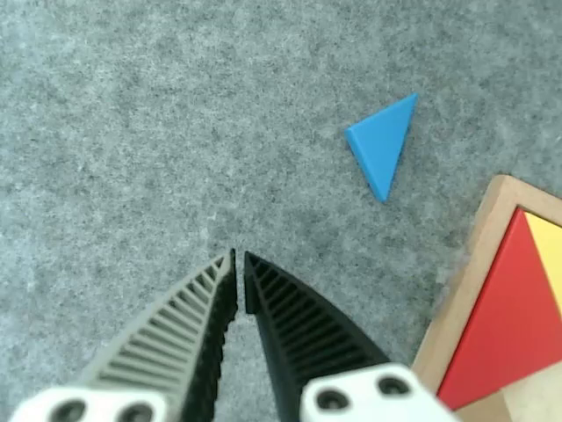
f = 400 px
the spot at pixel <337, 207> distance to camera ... 6.8 inches
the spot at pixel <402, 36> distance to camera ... 7.0 inches
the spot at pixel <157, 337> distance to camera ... 3.6 inches
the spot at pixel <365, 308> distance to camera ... 6.7 inches
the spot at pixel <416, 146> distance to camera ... 6.9 inches
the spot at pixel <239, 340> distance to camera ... 6.6 inches
